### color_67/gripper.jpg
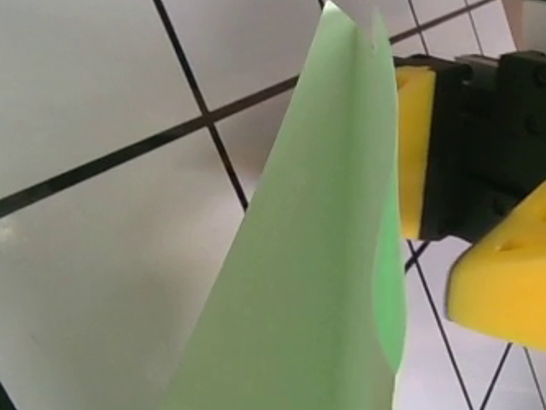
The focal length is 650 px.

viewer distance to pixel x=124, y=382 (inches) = 6.9
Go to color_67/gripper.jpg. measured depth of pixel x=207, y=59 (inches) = 8.9
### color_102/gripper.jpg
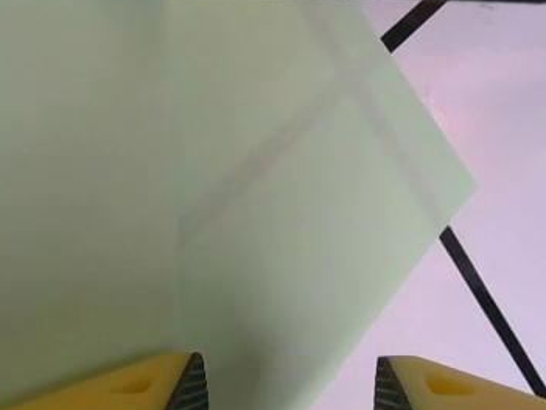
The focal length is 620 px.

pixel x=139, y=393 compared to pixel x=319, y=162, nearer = pixel x=139, y=393
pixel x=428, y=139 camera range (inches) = 5.0
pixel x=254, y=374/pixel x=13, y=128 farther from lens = pixel x=254, y=374
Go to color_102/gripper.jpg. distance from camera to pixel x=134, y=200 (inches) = 3.8
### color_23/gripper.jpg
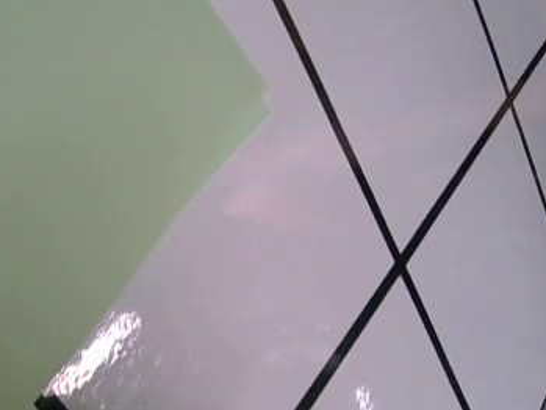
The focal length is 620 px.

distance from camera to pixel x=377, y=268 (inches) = 6.7
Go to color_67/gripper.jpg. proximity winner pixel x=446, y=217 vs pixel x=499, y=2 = pixel x=446, y=217
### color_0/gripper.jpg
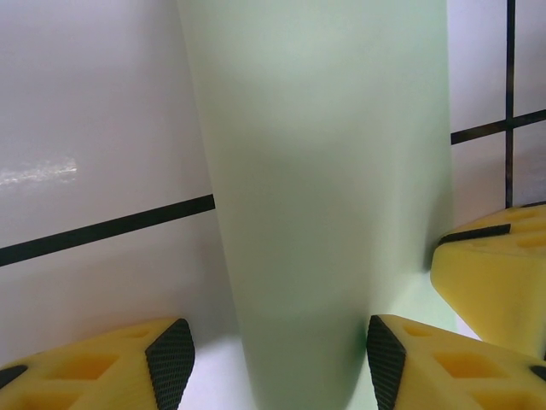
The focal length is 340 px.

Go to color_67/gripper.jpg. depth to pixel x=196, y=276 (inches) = 7.9
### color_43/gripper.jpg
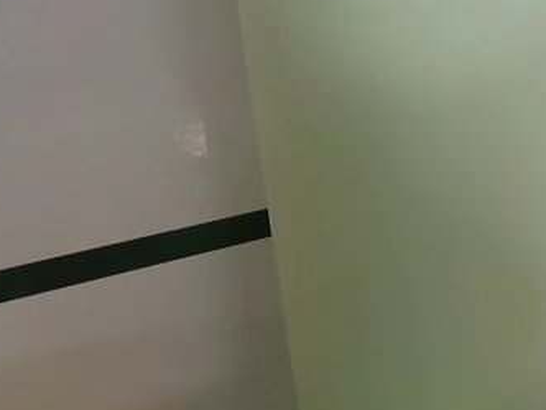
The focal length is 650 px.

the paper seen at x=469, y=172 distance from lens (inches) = 3.8
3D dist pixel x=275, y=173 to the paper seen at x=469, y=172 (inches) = 1.2
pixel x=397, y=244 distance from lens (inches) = 3.7
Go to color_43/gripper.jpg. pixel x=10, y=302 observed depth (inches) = 3.3
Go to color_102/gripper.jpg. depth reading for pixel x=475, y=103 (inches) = 5.3
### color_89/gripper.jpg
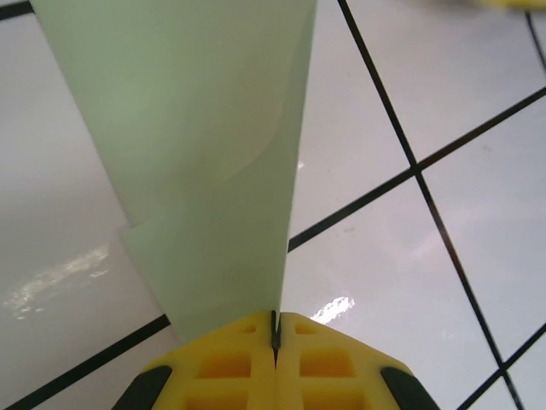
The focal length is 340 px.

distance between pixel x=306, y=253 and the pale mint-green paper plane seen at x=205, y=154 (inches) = 2.0
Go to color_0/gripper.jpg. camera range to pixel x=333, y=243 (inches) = 3.8
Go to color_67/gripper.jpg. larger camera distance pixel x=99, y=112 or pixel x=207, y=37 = pixel x=207, y=37
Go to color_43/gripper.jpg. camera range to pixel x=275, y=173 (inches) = 3.5
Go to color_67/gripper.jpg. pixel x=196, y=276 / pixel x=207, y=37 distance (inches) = 3.3
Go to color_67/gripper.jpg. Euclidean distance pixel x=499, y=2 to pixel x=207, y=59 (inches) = 14.7
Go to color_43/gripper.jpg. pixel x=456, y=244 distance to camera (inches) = 3.8
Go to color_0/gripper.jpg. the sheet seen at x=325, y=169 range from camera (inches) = 3.6
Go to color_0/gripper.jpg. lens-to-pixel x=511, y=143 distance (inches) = 4.8
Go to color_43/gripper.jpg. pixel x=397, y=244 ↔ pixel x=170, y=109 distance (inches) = 1.4
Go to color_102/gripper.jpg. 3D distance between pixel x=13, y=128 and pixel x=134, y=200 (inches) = 0.8
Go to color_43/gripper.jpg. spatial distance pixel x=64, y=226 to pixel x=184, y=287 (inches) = 0.7
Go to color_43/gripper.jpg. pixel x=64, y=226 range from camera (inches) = 3.3
